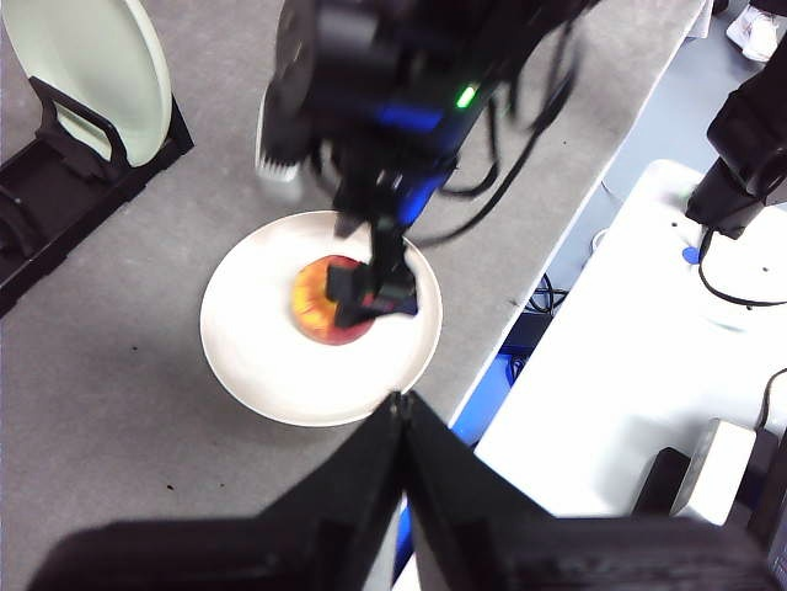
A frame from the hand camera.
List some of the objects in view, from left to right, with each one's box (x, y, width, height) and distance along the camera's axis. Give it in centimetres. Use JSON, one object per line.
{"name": "white plate", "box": [1, 0, 171, 166], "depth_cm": 48.8}
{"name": "white plate", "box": [200, 212, 243, 214], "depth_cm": 46.6}
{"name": "red apple", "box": [291, 255, 83, 91], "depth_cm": 45.7}
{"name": "white power adapter", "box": [670, 419, 86, 107], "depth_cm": 33.6}

